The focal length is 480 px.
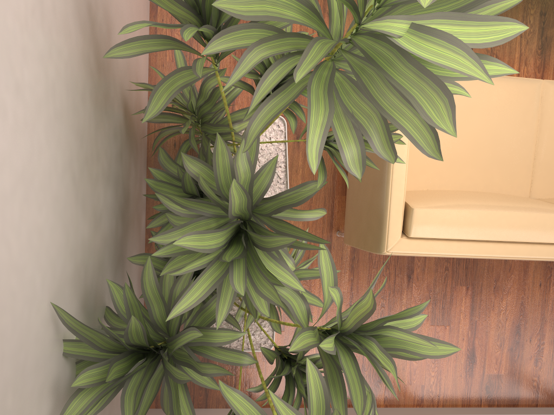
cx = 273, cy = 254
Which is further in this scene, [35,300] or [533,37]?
[533,37]

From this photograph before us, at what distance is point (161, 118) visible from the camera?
210cm

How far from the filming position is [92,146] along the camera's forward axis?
4.86 feet

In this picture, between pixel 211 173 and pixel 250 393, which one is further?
pixel 250 393

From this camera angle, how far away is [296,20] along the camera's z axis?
97 cm

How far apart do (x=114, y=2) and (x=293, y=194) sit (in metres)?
1.01

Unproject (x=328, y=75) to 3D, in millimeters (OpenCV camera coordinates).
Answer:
(125, -404, 1080)

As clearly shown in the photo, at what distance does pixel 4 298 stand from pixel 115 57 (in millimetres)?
773

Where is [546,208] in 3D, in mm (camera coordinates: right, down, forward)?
(1133, -187, 1985)

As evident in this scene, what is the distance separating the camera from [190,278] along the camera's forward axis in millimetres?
1524

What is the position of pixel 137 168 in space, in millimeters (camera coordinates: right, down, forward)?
(-654, -412, 2300)

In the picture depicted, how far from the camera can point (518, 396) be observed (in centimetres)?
296

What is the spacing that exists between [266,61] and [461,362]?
85.2 inches

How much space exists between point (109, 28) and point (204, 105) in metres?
0.45

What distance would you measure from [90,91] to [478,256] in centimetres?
159

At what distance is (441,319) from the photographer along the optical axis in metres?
2.85

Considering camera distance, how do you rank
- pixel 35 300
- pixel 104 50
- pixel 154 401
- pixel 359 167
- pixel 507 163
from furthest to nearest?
1. pixel 154 401
2. pixel 507 163
3. pixel 104 50
4. pixel 359 167
5. pixel 35 300

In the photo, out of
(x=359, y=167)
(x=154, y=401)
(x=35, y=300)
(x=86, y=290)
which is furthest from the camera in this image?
(x=154, y=401)

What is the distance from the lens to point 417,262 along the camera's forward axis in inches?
110

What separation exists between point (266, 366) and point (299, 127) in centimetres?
137

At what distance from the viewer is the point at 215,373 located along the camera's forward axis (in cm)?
137

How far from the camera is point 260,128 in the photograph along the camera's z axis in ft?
3.69

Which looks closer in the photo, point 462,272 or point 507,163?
point 507,163
